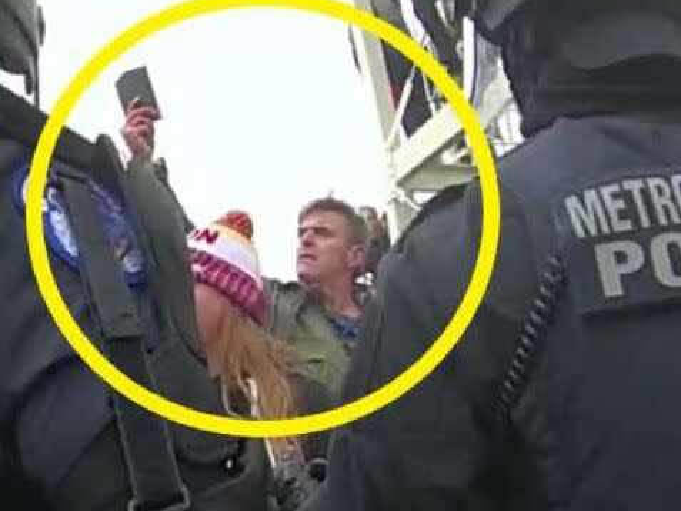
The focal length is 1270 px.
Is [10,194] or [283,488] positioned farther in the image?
[283,488]

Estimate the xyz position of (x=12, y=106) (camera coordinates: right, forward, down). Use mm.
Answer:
(-384, 1473, -175)

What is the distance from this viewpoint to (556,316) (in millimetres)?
1608

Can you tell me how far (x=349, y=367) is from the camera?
181 cm

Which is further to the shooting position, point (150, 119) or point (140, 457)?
point (150, 119)

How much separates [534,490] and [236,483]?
47 cm

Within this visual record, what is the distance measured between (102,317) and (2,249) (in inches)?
5.7

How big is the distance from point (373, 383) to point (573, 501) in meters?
0.30

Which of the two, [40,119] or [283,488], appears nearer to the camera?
[40,119]

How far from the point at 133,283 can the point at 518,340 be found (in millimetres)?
511

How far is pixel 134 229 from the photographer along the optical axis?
142 centimetres

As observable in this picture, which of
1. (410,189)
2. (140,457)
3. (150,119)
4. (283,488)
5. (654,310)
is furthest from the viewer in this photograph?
(410,189)

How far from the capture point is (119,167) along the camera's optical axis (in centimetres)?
144

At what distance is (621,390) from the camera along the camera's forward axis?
1.58 m

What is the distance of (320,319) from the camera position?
3540mm

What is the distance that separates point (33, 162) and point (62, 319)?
21cm

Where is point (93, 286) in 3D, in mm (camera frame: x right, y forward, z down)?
(-259, 1323, 32)

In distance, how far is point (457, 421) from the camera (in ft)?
5.38

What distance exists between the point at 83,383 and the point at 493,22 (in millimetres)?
894

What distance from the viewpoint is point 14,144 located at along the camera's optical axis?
4.72 ft

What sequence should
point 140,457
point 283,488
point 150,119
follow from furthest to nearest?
point 150,119, point 283,488, point 140,457

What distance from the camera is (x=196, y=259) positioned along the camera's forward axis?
2.77 m

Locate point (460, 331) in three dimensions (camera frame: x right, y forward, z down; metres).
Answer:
(0.15, 1.64, 0.10)
